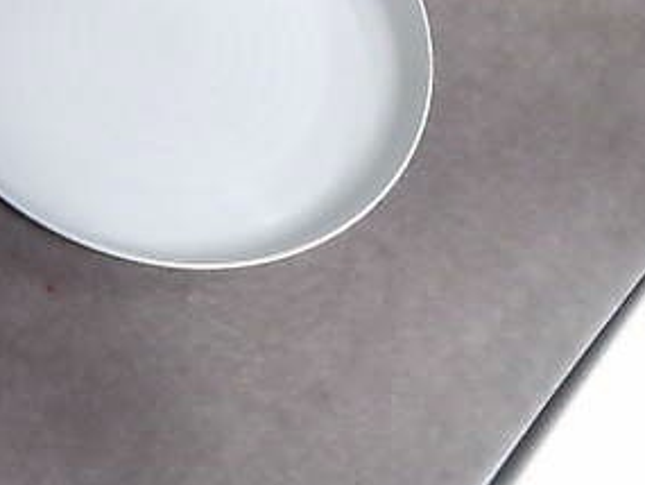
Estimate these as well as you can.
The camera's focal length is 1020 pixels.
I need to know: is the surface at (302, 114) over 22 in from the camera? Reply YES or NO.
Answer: NO
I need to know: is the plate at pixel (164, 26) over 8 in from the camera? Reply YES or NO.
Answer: YES
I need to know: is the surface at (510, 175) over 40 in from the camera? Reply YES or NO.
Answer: NO
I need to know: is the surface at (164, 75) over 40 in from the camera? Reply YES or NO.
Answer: NO
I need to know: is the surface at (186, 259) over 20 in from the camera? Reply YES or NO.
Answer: NO
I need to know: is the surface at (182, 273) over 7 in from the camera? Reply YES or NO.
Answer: YES
